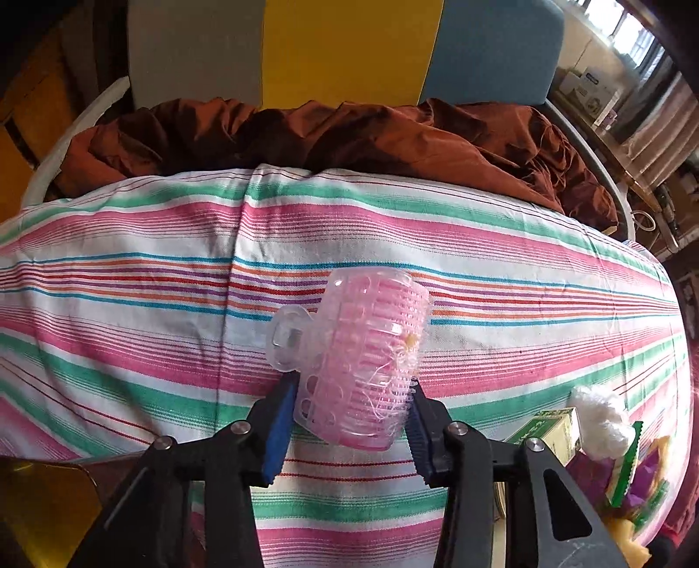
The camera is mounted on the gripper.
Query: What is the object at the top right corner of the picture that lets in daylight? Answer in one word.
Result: Window
Query: Find the depth of the translucent pink hair roller near (367, 358). Report lengths in centimeters. A rough figure will do.
Result: ~10 centimetres
Query: Could you estimate how far point (301, 419) is from the camera (centimeters)? A rough figure will do.
Result: ~10 centimetres
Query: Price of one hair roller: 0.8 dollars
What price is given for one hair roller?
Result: 0.8 dollars
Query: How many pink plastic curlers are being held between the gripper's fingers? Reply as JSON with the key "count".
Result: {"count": 1}
Query: depth from camera for the striped bedspread near (131, 280)
Report lengths in centimeters. A rough figure will do.
Result: ~13 centimetres
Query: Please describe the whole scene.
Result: A black two-fingered gripper is holding a pink, see-through plastic hair roller over a white cloth with pink, green, blue and red stripes. Behind the cloth is a crumpled reddish-brown fabric, with grey, yellow and blue panels beyond it. Some small packages and wrappers sit at the lower right, and a window and cluttered shelf are at the upper right.
